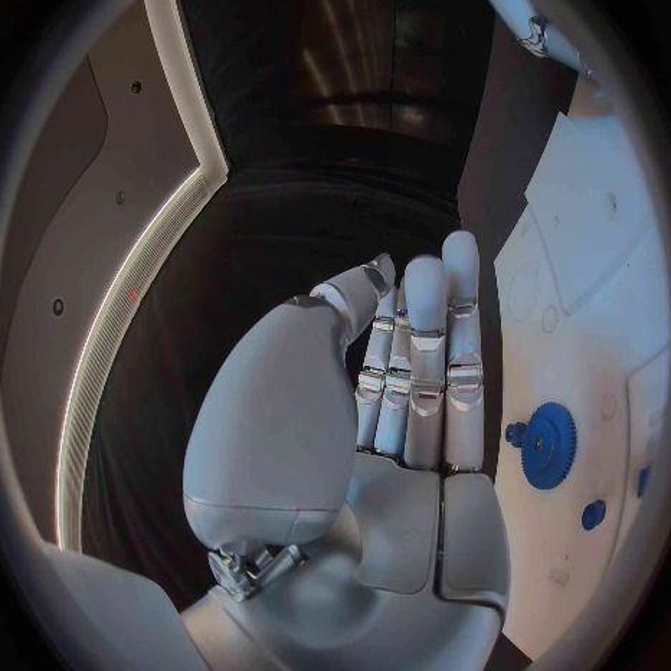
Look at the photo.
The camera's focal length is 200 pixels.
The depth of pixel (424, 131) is 69 centimetres.
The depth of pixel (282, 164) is 115 centimetres.
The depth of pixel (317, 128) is 88 centimetres.
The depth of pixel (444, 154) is 73 centimetres.
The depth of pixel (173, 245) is 109 centimetres.
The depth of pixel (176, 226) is 109 centimetres.
